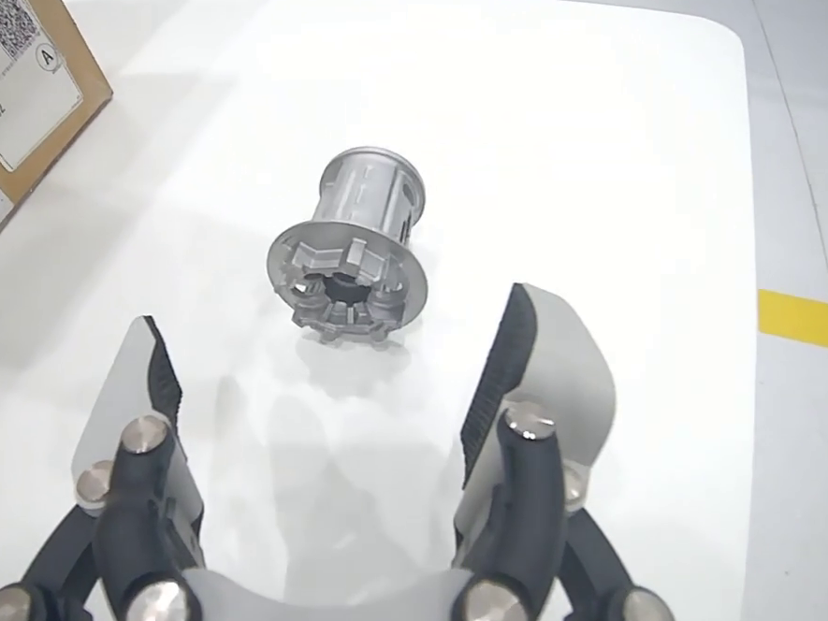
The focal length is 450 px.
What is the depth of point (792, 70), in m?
1.156
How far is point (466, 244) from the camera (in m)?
0.200
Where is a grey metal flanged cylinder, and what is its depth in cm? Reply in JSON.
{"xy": [346, 269], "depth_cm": 14.9}
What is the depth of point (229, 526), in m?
0.155
